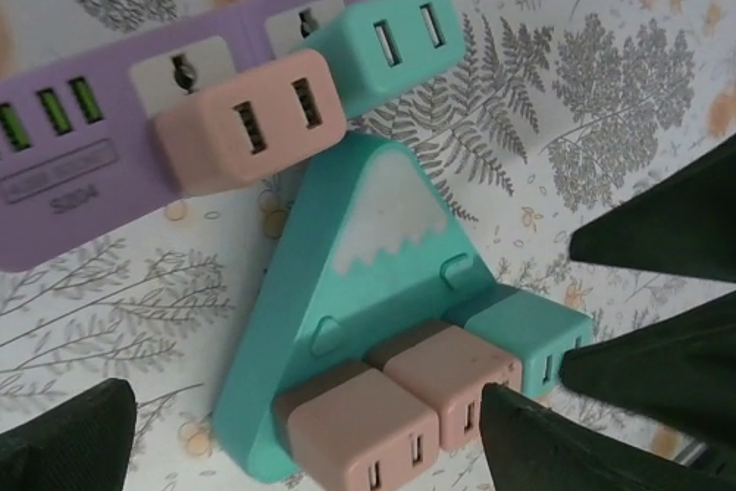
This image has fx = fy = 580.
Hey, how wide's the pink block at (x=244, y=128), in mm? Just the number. 25
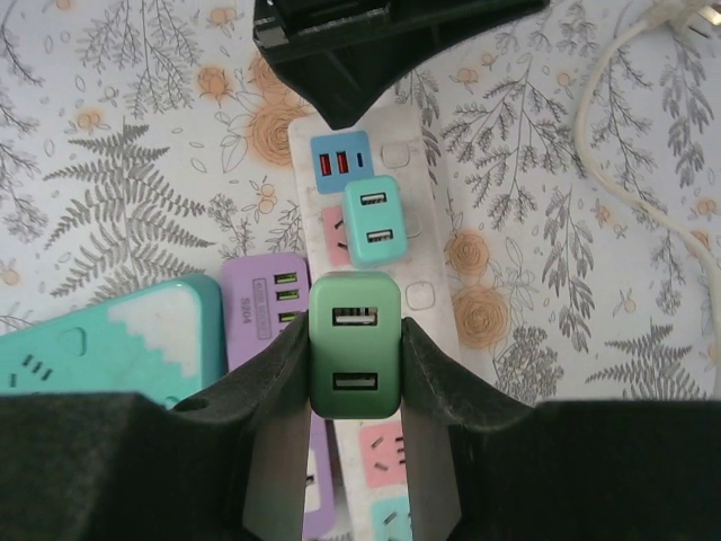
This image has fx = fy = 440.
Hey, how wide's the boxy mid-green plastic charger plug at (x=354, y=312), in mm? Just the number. 22
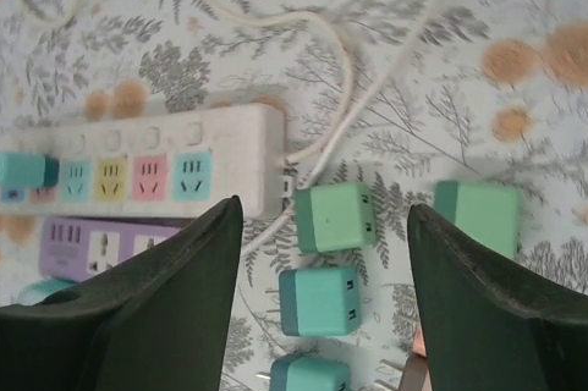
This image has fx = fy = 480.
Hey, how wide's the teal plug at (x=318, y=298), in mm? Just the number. 50
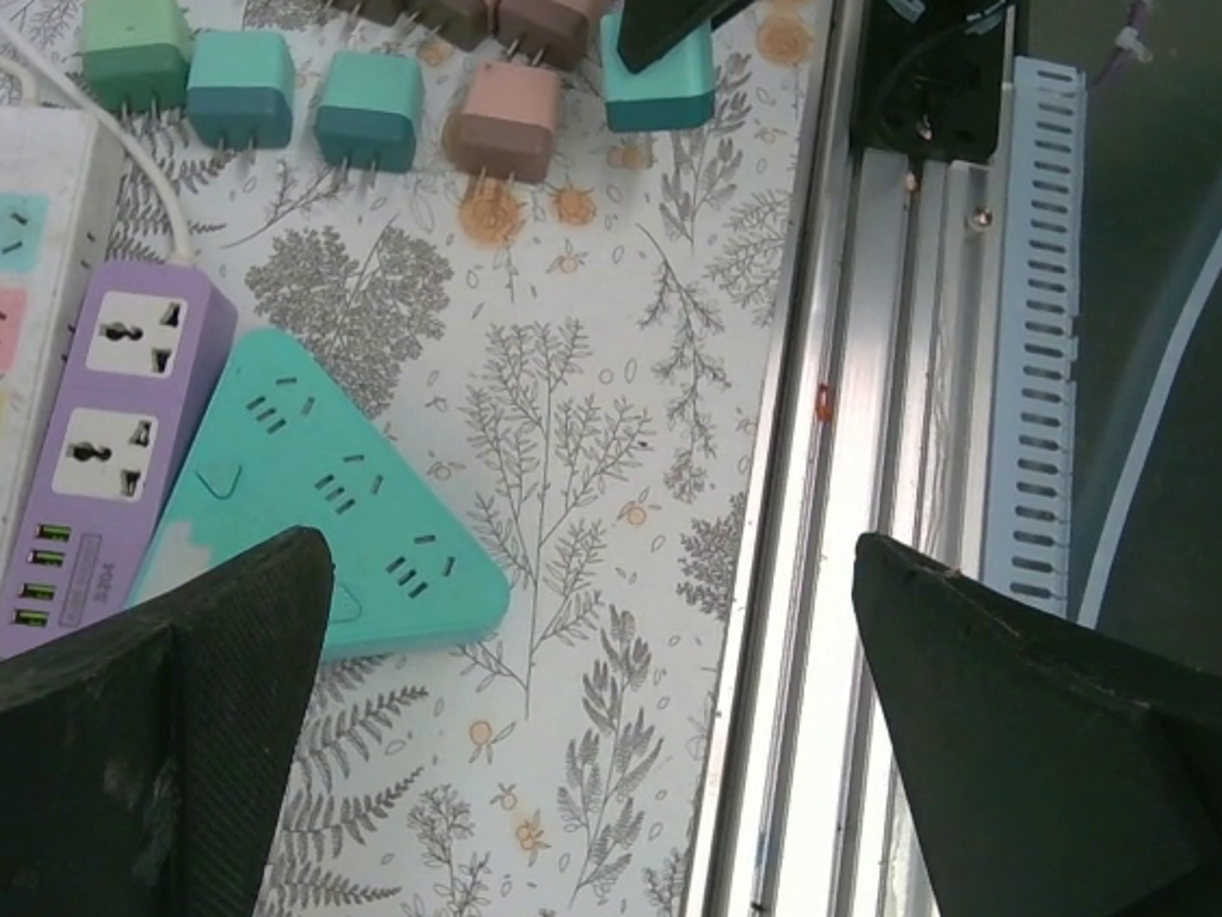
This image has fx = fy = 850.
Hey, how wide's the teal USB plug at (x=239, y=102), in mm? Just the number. 44
